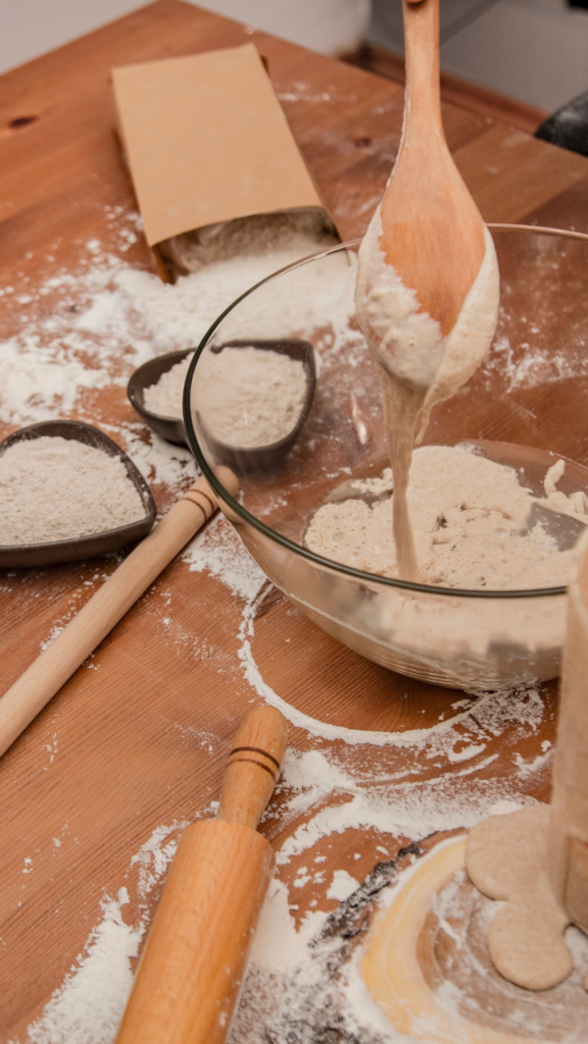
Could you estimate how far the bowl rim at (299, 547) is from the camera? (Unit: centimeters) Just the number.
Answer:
49.2
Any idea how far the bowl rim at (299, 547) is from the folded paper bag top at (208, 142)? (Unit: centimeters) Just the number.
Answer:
43.7
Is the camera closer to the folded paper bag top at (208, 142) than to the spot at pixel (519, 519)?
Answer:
No.
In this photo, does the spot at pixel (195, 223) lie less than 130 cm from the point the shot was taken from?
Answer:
Yes.
